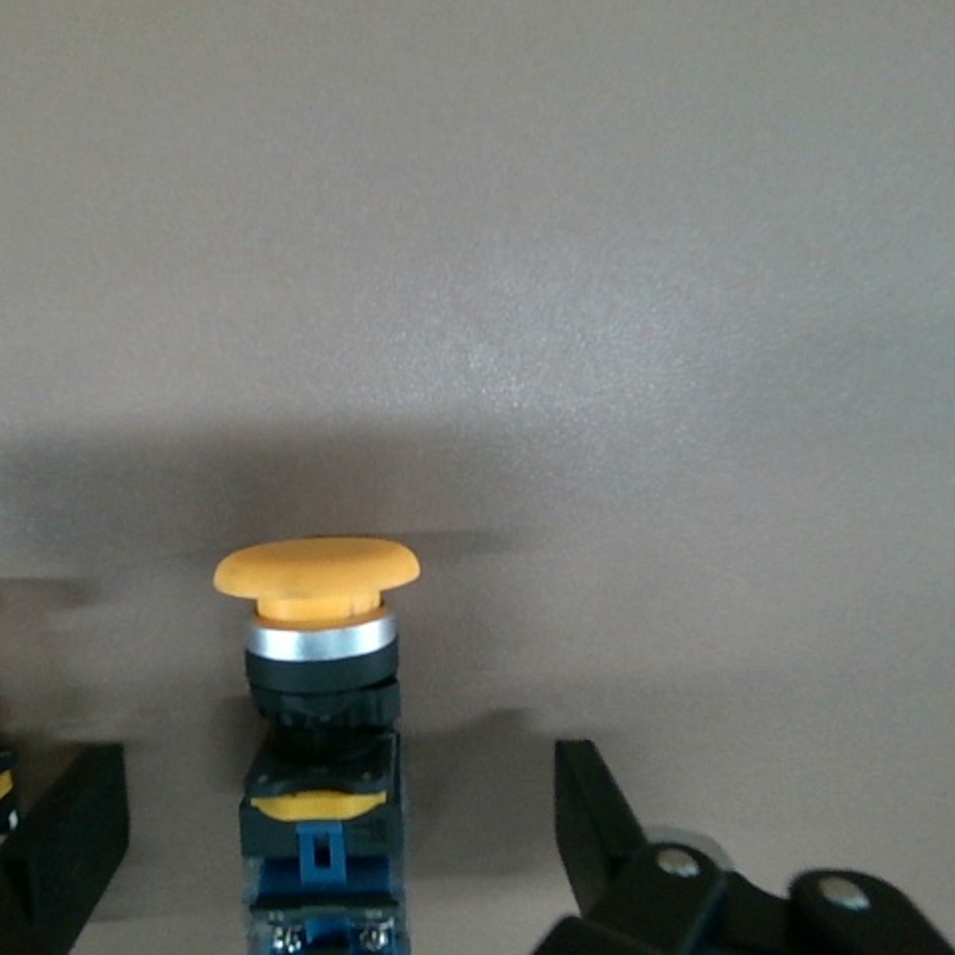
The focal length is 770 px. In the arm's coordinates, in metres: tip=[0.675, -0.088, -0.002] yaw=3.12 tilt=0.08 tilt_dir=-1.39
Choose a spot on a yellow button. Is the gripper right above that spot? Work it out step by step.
Yellow button: at (317, 597)
Going straight down, the gripper lands at: (339, 760)
Offset right in the image ≈ -0.003 m
Offset up in the image ≈ 0.038 m
Image right, in the arm's axes = (cos(yaw), sin(yaw)) = (cos(3.12), sin(3.12)) = (-1.000, 0.022)
Image up, in the arm's axes = (-sin(yaw), cos(yaw)) = (-0.022, -1.000)
Move = offset right * image right + offset up * image up = -0.003 * (-1.000, 0.022) + 0.038 * (-0.022, -1.000) = (0.002, -0.038) m
Goal = tip + move = (0.675, -0.088) + (0.002, -0.038) = (0.677, -0.126) m
Length of the move = sqrt(0.002^2 + (-0.038)^2) = 0.038 m
Lined up (within 0.02 m)? 0.038 >= 0.02, so no
